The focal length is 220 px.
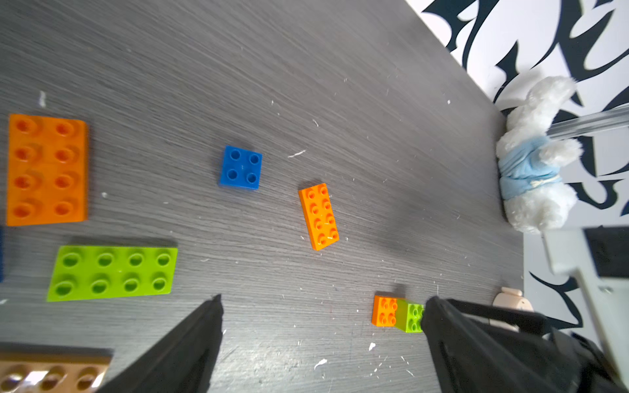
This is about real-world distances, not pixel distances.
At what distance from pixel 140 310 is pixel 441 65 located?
578 millimetres

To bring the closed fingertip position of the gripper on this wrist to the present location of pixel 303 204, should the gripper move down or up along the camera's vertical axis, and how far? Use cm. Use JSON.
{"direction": "up", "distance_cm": 3.6}

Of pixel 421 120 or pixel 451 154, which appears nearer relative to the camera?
pixel 421 120

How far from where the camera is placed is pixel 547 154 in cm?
42.7

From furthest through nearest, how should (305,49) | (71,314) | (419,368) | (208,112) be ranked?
(419,368) → (305,49) → (208,112) → (71,314)

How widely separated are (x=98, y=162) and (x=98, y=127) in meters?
0.02

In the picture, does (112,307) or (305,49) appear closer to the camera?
(112,307)

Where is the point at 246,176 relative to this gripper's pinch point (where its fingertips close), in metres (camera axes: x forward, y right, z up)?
(0.096, -0.064, 0.061)

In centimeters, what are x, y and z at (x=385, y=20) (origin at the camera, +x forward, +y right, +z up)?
(36.6, 11.0, 26.4)

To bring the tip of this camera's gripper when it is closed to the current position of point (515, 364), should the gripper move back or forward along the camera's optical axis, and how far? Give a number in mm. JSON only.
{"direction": "back", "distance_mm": 35}

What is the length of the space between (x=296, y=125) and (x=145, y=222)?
0.538 feet

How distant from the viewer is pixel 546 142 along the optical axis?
0.45 m

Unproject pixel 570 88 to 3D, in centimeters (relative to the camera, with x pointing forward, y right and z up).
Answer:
(45.6, 52.3, 19.8)

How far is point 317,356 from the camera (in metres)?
0.23

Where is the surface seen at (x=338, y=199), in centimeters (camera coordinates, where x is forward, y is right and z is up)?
(27.1, 2.3, -1.2)

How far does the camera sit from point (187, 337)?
0.243 feet

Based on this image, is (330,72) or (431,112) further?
(431,112)

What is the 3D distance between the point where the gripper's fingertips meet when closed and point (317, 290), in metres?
0.16

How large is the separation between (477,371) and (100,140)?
24.4 cm

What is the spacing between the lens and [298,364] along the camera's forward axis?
0.729 feet

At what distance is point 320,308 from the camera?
0.24m

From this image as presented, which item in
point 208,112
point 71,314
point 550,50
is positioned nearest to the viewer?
point 71,314

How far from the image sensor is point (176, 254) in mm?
171

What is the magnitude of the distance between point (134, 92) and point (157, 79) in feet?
0.06

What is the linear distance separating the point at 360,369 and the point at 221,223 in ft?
0.76

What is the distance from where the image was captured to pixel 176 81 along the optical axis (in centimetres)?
19.0

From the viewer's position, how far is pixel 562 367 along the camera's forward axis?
122mm
